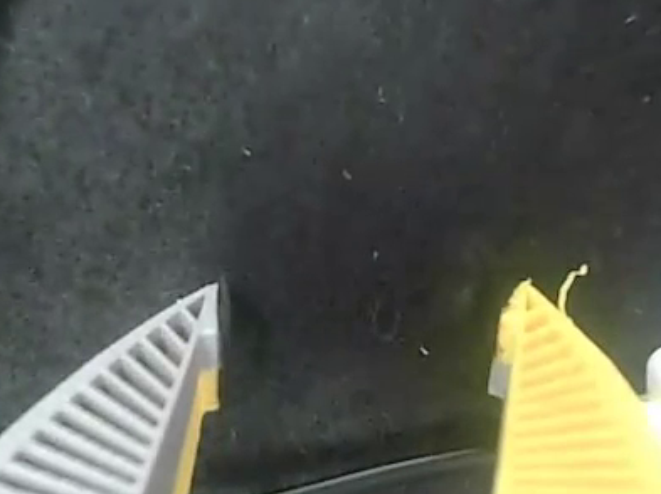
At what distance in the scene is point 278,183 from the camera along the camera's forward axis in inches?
4.59

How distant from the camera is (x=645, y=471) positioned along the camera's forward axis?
0.088 metres

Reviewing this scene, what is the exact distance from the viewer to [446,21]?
10.9 centimetres

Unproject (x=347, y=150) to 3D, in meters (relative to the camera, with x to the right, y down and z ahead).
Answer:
(0.003, -0.015, 0.115)

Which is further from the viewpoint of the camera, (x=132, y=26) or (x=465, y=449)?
(x=465, y=449)

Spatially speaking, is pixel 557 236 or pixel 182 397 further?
pixel 557 236

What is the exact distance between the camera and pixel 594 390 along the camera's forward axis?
100 mm

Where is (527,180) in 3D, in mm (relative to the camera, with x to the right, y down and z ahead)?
(31, -10, 120)

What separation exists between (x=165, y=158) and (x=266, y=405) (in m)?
0.046

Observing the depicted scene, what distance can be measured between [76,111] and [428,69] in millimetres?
52

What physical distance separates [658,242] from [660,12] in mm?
37

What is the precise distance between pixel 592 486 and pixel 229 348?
0.060 meters

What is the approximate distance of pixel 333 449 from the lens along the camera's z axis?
0.136 meters

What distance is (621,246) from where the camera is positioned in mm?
125

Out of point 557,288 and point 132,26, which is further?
point 557,288

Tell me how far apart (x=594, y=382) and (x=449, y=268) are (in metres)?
0.031

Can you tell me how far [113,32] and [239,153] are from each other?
0.025m

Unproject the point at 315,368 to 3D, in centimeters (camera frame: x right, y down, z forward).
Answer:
(-0.3, 2.0, 13.0)

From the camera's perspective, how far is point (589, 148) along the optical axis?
0.118m

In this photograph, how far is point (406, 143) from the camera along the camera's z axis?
4.56 inches

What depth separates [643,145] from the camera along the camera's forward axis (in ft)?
0.390
